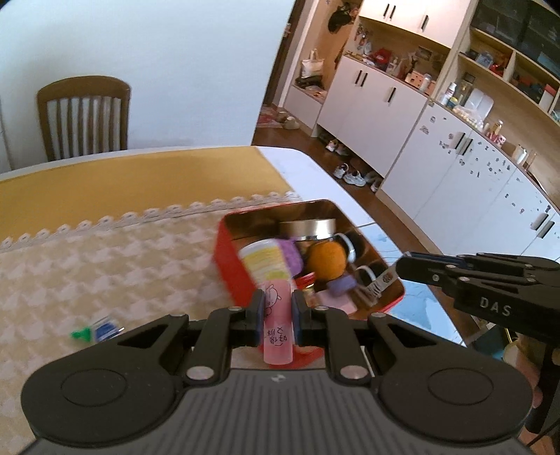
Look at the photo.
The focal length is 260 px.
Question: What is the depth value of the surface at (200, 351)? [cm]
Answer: About 7.0 cm.

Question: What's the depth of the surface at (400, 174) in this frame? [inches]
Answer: About 75.1 in.

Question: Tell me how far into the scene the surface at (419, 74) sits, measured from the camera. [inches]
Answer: About 64.0 in.

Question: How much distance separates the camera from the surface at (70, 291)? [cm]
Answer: About 23.0 cm.

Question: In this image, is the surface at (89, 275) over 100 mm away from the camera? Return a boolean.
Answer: True

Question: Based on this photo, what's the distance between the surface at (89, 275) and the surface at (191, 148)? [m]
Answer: About 0.334 m.

